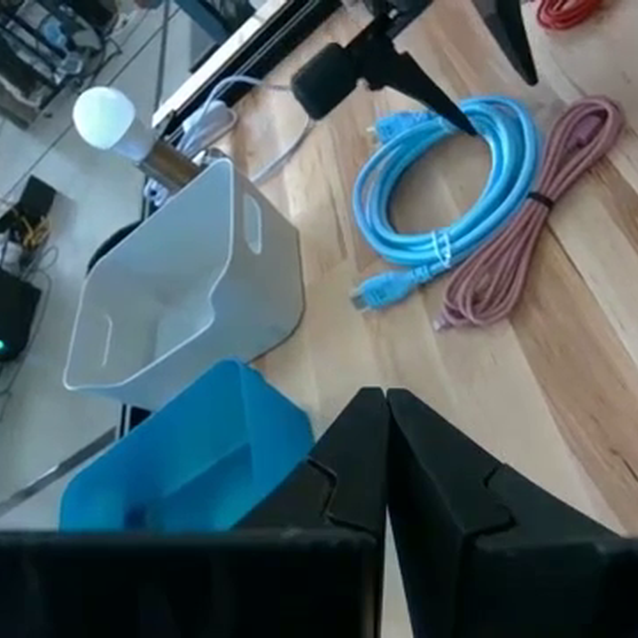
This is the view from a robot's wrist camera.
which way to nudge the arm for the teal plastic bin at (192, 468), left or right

Hmm, left.

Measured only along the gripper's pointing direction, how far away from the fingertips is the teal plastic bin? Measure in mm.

Looks like 263 millimeters.

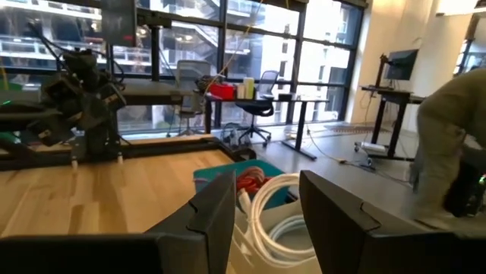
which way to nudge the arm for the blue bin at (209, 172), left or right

Hmm, left.

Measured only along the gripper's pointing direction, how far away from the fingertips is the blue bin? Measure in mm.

Looks like 374 millimeters.

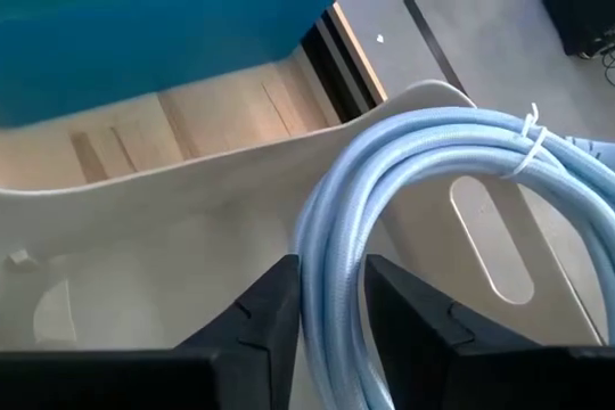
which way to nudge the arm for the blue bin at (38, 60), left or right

Hmm, left.

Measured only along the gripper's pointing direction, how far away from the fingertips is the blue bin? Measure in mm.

Looks like 37 millimeters.

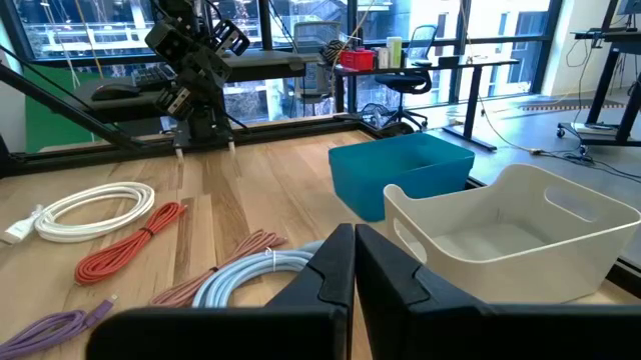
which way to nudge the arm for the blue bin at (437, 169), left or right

Hmm, right.

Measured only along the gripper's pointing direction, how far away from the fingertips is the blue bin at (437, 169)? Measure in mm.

Looks like 305 millimeters.

